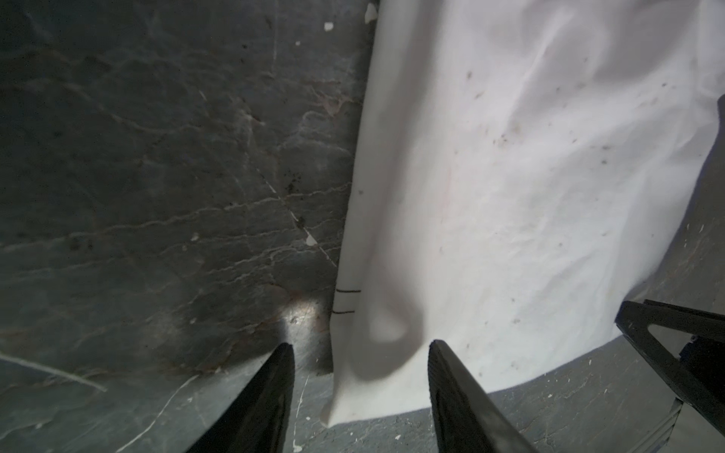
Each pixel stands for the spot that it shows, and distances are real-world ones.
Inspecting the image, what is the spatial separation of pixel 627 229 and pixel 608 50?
0.339ft

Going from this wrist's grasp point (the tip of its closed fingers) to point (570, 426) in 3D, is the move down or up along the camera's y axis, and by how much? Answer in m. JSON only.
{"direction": "down", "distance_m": 0.142}

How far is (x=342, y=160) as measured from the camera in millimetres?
96

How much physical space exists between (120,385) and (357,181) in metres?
0.101

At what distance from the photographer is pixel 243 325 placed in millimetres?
94

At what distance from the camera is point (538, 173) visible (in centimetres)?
10.3

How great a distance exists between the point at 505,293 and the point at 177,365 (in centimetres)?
13.8

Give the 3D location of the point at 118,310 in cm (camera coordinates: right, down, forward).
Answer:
(-7.4, 2.6, 7.7)

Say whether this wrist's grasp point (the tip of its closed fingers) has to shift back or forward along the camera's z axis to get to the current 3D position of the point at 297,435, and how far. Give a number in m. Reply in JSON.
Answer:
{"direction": "forward", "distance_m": 0.021}

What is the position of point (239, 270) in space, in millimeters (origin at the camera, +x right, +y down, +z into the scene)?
(-43, 17, 89)

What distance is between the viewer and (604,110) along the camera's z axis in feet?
0.336

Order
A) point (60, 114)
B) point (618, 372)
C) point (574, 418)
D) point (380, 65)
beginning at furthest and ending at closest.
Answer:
point (618, 372), point (574, 418), point (380, 65), point (60, 114)

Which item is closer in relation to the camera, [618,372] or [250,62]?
[250,62]

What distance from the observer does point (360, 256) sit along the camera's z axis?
4.15 inches

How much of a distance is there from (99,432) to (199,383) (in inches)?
1.15

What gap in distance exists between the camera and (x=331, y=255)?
10.3 cm

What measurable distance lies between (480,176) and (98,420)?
15.0 cm

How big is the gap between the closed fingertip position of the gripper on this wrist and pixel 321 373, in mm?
29

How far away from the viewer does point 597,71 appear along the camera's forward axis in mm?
94

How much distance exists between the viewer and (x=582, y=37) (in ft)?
0.290

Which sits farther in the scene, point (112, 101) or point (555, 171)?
point (555, 171)

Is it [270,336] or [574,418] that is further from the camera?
[574,418]

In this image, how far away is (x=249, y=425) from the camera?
60 mm

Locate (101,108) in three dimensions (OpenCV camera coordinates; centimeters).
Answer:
(-6.8, -2.7, 6.6)

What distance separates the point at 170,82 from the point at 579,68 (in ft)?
0.444

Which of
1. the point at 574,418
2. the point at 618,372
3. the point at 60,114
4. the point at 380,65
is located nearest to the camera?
the point at 60,114

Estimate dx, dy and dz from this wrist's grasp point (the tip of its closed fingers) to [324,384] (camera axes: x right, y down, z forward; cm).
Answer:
(-1.6, 2.0, 2.1)
